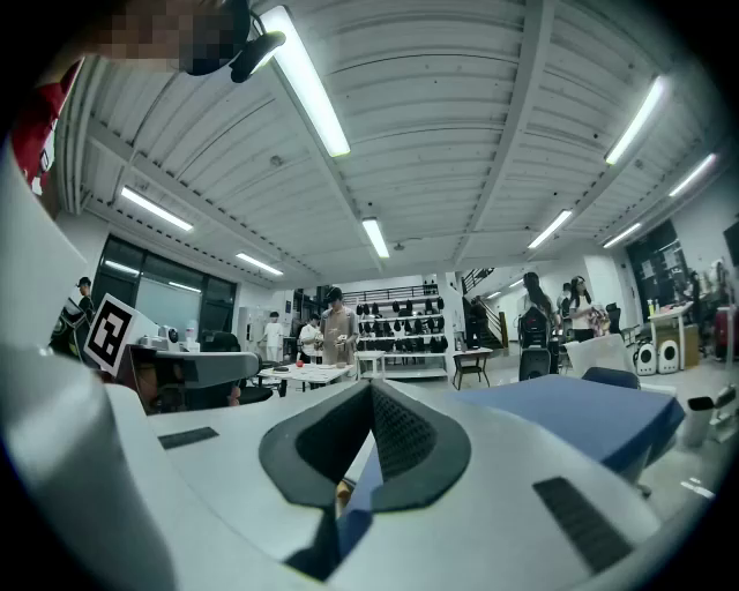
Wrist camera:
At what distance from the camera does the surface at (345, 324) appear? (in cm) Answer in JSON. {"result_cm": 198}
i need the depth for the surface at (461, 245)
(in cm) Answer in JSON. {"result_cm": 351}
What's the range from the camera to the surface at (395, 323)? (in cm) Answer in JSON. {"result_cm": 383}
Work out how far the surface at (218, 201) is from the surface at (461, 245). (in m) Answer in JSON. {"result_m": 4.52}
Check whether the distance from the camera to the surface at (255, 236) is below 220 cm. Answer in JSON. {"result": false}
